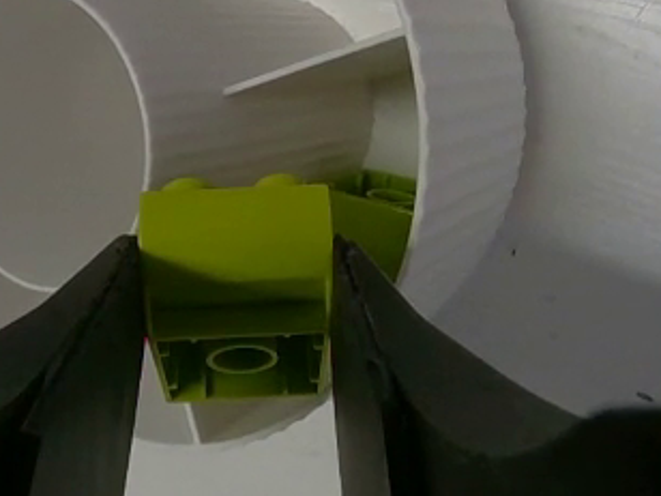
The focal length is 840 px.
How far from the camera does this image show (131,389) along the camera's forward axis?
128 millimetres

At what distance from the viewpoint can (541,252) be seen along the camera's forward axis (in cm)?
24.2

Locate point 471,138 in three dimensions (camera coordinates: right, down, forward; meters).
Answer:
(0.028, -0.022, 0.172)

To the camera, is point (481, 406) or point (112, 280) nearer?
point (481, 406)

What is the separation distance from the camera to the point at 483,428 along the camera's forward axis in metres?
0.073

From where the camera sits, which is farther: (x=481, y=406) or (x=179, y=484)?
(x=179, y=484)

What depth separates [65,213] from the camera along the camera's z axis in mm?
195

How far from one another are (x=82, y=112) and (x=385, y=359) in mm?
139

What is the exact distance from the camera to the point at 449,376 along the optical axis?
0.090 m

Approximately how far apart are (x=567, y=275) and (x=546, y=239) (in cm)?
1.2

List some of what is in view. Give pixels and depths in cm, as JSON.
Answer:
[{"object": "central cup", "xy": [35, 136], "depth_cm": 19.5}, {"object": "white divided bowl", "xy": [453, 99], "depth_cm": 16.2}, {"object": "yellow-green lego", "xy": [232, 273], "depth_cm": 13.9}]

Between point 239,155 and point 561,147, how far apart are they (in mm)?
103

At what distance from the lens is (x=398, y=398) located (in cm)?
8.3

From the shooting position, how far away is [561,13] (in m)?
0.225

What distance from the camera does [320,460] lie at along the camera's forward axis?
0.965 ft

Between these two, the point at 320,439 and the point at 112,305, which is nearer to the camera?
the point at 112,305

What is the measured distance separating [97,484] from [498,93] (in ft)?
0.415

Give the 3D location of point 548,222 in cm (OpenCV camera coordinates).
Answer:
(6.1, -0.8, 23.9)
